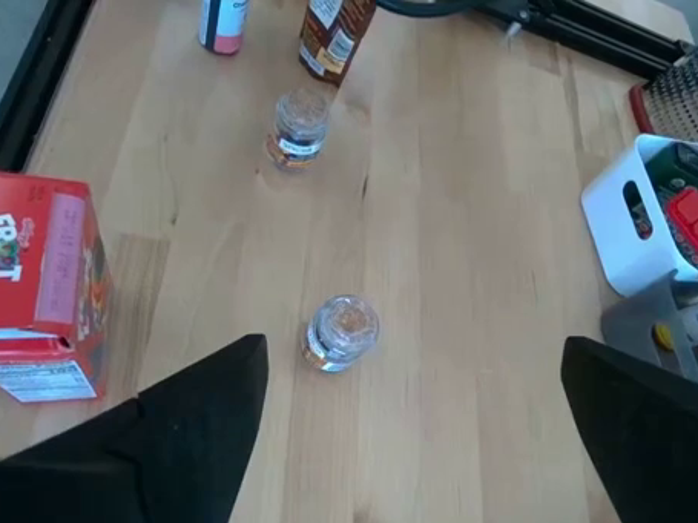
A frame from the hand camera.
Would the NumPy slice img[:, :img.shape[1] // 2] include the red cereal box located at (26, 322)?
Yes.
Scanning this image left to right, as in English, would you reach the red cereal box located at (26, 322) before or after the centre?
Before.
